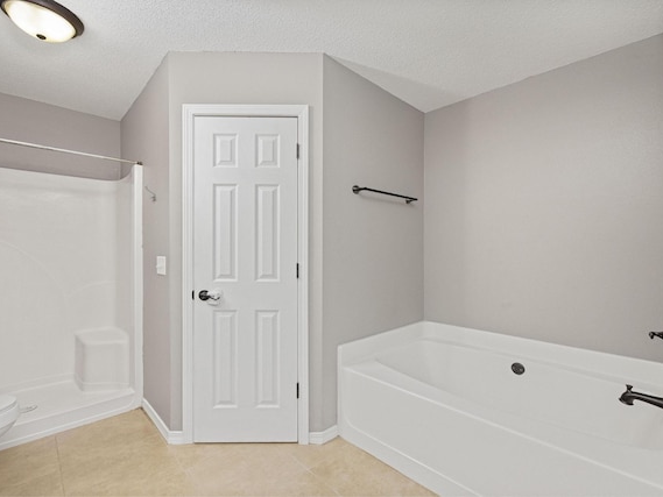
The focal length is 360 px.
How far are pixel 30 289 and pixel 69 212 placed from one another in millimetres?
661

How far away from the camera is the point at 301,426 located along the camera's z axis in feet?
7.08

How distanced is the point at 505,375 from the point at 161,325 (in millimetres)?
2258

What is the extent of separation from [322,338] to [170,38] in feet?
6.22

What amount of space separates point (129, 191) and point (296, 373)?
1.98 metres

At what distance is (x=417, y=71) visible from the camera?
2.31 metres

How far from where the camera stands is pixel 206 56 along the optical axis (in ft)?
7.08

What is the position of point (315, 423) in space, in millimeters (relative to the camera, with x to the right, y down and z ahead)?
(-95, 1053, 2176)

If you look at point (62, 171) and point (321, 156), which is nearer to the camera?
point (321, 156)

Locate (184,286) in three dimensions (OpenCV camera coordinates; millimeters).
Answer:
(-860, 227, 2155)

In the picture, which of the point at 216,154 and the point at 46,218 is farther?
the point at 46,218

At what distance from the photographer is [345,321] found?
2.31m

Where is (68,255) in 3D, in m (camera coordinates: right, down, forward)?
(-2.16, 0.06, 3.05)

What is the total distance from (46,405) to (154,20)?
2.55 meters

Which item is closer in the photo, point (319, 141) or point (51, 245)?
point (319, 141)

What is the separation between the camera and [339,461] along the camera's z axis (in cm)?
199

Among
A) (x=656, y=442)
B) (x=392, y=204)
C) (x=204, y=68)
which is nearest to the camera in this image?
(x=656, y=442)

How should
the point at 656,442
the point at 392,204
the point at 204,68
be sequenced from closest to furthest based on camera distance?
the point at 656,442, the point at 204,68, the point at 392,204

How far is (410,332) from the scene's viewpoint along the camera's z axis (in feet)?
9.11

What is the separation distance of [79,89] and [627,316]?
12.7 feet

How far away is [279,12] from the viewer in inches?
70.2

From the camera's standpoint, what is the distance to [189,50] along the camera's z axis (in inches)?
84.3

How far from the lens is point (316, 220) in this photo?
2.17 metres
